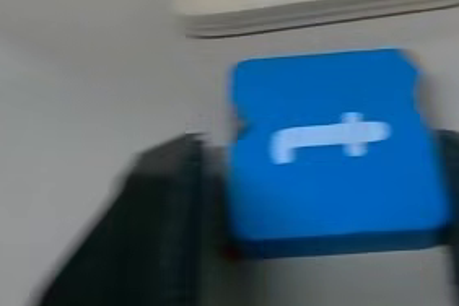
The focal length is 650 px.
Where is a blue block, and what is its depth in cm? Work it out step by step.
Location: (334, 165)
Edges: (230, 161), (435, 146)
Apparent span = √((435 − 230)² + (161 − 146)²) = 206 px
Actual span ≈ 2.9 cm
Depth = focal length × actual span ÷ apparent span = 650 × 2.9 ÷ 206 = 9.2 cm
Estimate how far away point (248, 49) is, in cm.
11.3
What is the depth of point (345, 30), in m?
0.112
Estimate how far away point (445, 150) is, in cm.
9.0
